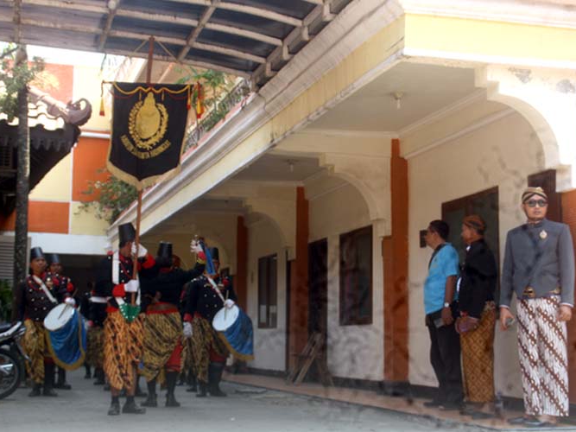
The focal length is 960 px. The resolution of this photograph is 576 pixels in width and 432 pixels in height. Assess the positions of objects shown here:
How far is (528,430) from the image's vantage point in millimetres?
7200

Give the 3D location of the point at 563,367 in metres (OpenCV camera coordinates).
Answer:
(2.15, 1.18, 7.47)

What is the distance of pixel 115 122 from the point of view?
992 centimetres

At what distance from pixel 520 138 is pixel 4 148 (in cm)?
1135

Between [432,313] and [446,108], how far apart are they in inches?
90.4

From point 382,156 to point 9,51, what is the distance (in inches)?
256

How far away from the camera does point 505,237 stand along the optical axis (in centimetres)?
925

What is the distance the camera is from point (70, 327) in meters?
12.1

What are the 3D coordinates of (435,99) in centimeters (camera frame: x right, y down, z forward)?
(150, -118, 974)

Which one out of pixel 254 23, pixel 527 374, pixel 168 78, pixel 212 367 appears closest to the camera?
pixel 527 374

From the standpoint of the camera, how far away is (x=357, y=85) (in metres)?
8.27

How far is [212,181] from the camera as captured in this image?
13539mm

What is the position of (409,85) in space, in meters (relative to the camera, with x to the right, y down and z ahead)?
(1.16, -1.23, 9.10)

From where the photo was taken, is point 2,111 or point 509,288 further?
point 2,111

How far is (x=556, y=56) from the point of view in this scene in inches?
308

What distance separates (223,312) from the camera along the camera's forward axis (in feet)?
37.5

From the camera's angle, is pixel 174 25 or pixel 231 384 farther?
pixel 231 384

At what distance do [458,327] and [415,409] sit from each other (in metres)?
1.20

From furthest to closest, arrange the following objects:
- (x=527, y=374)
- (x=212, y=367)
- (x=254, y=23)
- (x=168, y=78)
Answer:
(x=168, y=78) > (x=212, y=367) > (x=254, y=23) > (x=527, y=374)

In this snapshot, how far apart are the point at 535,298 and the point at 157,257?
4317mm

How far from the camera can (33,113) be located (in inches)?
608

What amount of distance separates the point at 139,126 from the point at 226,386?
5.29m

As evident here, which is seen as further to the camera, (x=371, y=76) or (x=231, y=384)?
(x=231, y=384)
